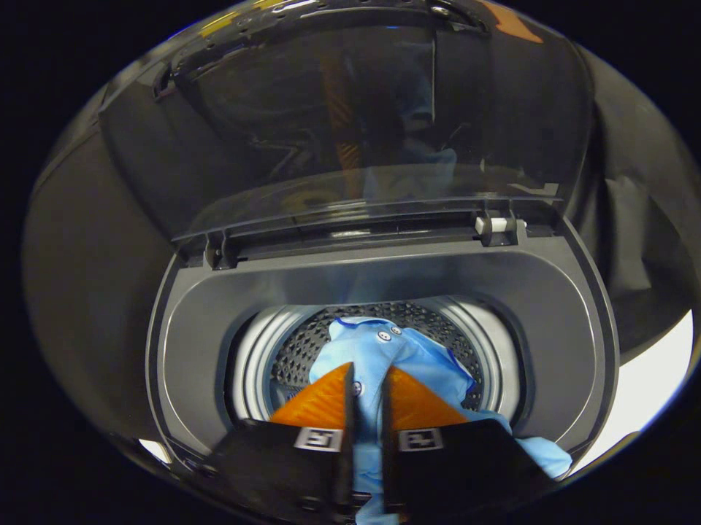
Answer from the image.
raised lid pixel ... [353, 124]
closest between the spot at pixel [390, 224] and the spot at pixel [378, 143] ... The spot at pixel [378, 143].
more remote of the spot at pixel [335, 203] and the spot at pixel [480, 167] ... The spot at pixel [335, 203].
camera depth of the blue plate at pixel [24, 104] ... Not in the image.
